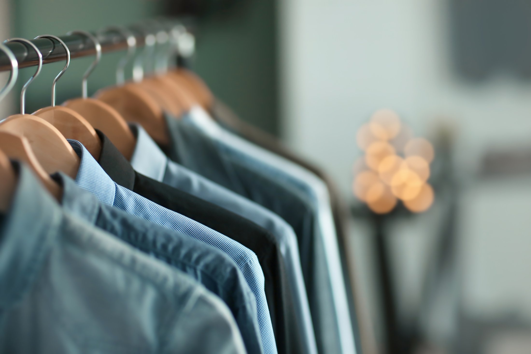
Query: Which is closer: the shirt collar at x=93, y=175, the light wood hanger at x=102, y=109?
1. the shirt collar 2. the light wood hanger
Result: 1.
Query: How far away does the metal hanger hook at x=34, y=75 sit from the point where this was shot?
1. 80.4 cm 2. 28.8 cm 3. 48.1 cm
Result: 1.
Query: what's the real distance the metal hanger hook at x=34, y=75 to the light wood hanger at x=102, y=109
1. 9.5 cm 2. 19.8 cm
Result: 1.
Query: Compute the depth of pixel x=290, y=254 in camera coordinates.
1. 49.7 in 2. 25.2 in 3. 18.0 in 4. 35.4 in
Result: 4.
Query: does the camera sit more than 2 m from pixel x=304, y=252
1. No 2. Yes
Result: 1.
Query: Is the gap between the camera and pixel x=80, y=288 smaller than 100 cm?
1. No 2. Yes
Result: 2.
